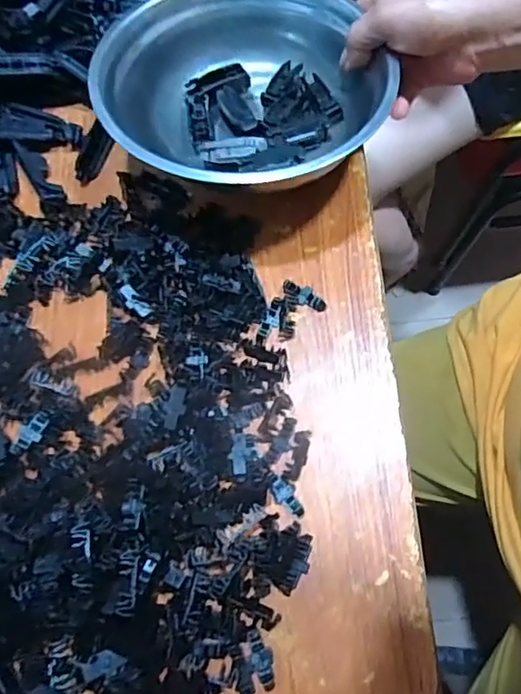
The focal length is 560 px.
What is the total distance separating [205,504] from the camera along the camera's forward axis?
0.36 meters

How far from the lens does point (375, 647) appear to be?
1.059ft

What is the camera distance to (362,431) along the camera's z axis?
1.198ft

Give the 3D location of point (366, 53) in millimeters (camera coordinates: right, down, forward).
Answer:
(81, -212, 389)

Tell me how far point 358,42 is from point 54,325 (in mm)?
295

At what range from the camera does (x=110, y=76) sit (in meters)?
0.41

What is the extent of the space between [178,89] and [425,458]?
365 millimetres

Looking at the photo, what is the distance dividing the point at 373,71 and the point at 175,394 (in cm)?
27.0

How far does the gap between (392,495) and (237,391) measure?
12.2 centimetres

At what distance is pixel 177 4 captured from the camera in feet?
1.42

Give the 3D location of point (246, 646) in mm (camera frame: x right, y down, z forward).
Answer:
(-3, 173, 336)

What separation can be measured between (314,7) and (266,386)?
11.64 inches

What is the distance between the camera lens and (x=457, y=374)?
43.8 centimetres

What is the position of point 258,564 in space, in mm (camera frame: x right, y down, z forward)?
(5, 130, 346)

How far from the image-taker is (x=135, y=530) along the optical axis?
34.9cm

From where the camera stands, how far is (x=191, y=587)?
33.9 cm

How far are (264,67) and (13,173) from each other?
21.7cm

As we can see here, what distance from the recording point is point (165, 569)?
341mm
